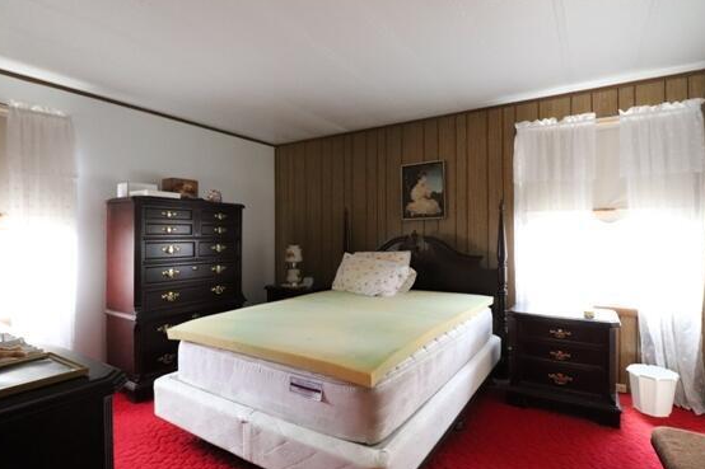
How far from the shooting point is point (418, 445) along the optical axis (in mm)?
1654

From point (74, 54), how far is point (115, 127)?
89 cm

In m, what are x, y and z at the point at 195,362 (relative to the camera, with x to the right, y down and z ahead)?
(-0.88, 0.72, 2.09)

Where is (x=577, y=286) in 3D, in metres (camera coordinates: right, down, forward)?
(1.79, 0.42, 2.95)

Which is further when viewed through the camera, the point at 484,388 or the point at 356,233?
the point at 356,233

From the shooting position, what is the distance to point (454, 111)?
3.51m

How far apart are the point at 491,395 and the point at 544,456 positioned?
2.70 feet

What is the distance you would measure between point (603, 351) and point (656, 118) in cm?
174

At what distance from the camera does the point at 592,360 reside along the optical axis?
248 centimetres

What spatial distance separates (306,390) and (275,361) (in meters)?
0.22

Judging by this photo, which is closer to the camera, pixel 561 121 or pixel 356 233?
pixel 561 121

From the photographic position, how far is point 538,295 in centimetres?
305

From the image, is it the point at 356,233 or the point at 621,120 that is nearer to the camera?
the point at 621,120

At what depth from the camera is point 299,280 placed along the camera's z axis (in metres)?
4.33

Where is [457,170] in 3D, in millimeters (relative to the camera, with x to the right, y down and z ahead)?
(1000, -604, 3543)

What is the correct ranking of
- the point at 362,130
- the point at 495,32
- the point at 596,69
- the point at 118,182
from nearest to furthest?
1. the point at 495,32
2. the point at 596,69
3. the point at 118,182
4. the point at 362,130

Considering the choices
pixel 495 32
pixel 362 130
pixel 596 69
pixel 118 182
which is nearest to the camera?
pixel 495 32

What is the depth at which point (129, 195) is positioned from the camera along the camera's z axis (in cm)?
302

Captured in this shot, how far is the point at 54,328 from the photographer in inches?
110

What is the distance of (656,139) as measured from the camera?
2.71 m

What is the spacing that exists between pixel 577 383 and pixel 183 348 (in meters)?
2.56

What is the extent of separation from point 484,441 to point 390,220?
7.33 feet

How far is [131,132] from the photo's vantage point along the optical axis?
335 centimetres
